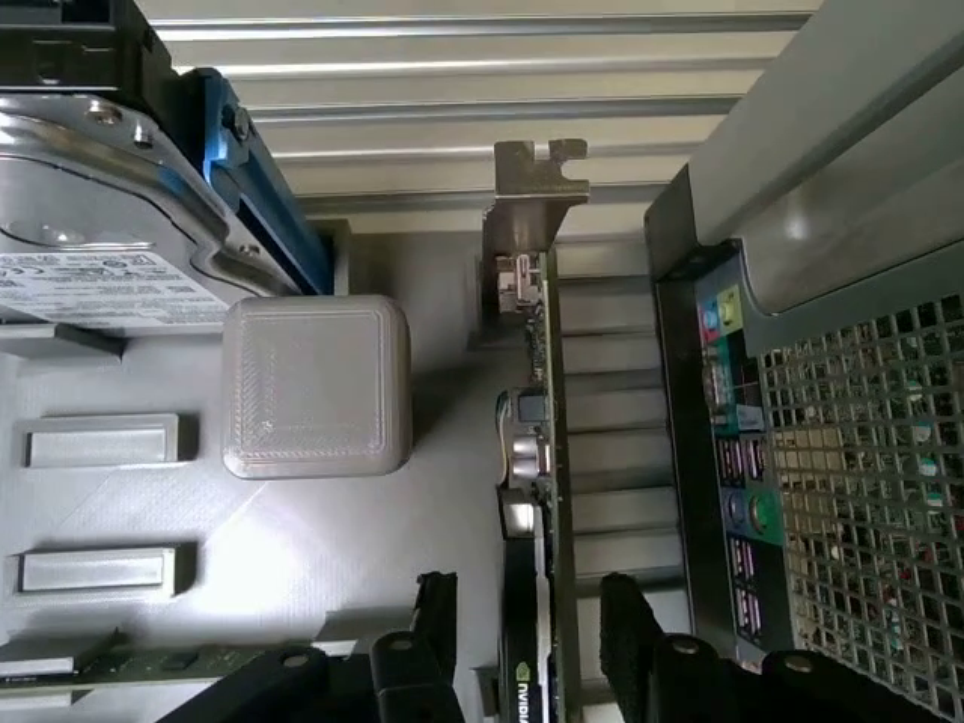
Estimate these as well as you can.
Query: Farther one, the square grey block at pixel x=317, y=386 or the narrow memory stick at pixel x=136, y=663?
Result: The narrow memory stick, it's more distant.
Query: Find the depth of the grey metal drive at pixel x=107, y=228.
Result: About 12.1 centimeters from the camera.
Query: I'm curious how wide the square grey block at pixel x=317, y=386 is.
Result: Around 2.9 centimeters across.
